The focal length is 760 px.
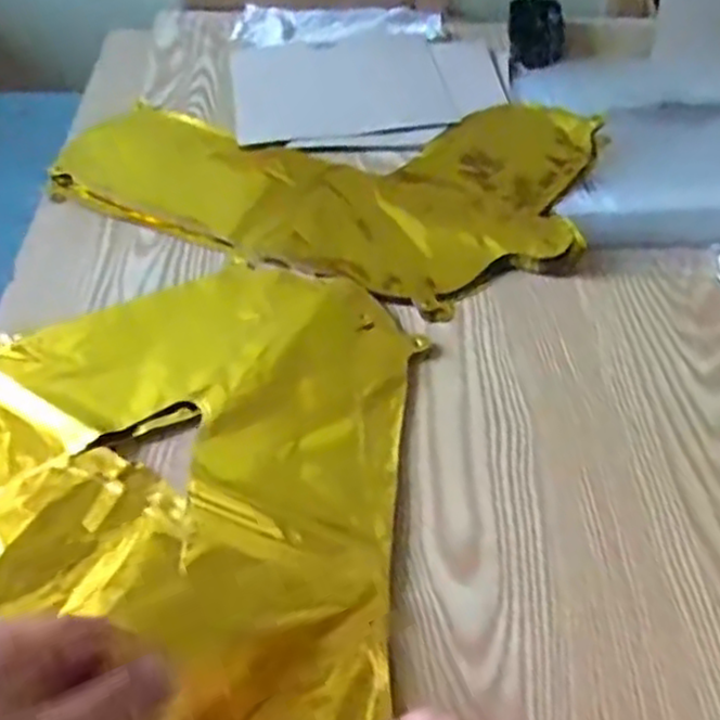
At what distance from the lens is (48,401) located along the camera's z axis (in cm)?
45.4

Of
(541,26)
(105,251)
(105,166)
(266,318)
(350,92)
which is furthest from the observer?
(541,26)

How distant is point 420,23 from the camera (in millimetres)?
801

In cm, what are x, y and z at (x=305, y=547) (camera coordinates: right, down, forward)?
(-2.8, 9.7, 39.4)

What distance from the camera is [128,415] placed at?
0.449 metres

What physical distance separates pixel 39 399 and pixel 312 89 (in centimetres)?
41.7

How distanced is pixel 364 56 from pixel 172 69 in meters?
0.190

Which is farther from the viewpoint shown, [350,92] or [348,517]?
[350,92]

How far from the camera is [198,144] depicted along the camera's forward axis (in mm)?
653

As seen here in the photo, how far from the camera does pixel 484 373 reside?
49.0cm

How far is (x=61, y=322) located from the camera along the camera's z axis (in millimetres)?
518

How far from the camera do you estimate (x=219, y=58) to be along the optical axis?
76.2 cm

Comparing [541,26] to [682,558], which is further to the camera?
[541,26]

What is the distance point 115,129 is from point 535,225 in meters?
0.371

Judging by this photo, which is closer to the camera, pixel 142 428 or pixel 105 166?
pixel 142 428

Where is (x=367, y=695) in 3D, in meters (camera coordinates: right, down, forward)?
(0.003, 0.151, 0.344)

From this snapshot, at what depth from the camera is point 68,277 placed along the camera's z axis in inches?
21.60

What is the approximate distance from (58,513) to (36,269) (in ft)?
0.718

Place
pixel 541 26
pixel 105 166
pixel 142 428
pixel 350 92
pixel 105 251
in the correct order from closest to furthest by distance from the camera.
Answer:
pixel 142 428 → pixel 105 251 → pixel 105 166 → pixel 350 92 → pixel 541 26

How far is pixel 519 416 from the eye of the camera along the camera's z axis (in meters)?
0.466

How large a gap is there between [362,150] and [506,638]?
431 millimetres

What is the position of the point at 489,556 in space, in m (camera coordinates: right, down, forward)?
(0.068, 0.104, 0.404)

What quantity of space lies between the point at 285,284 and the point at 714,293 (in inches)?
11.83
